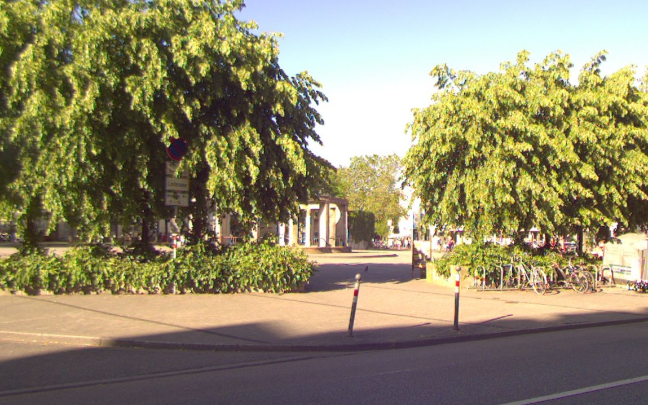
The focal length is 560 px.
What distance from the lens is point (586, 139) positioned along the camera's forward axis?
16043mm

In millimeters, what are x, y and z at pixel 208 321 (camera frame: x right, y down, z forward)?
(-1934, 1954, 9642)

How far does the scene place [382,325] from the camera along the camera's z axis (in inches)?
371

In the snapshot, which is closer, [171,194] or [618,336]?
[618,336]

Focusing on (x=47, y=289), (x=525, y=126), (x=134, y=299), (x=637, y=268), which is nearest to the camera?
(x=134, y=299)

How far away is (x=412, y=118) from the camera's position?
17571 millimetres

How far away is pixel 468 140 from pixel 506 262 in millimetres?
3591

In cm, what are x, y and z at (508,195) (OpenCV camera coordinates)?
(500, -18, 1458)

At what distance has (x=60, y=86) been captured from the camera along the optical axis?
42.5 ft

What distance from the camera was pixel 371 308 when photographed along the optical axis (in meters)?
11.5

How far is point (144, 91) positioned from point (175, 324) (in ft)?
17.8

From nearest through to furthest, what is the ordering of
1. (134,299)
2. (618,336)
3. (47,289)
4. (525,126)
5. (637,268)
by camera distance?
(618,336) < (134,299) < (47,289) < (525,126) < (637,268)

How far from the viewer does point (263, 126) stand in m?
14.3

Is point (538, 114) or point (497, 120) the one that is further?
point (538, 114)

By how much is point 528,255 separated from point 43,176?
39.1 ft

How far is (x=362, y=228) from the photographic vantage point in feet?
240

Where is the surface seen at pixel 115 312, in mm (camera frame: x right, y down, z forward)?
(-3788, 1952, 10552)

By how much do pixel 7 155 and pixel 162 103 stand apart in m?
4.21

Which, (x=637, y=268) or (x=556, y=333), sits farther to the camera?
(x=637, y=268)

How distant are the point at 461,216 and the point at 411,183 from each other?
72.4 inches

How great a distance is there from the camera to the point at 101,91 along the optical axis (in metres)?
12.7

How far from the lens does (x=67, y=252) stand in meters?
13.8

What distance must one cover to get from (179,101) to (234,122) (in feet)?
4.93
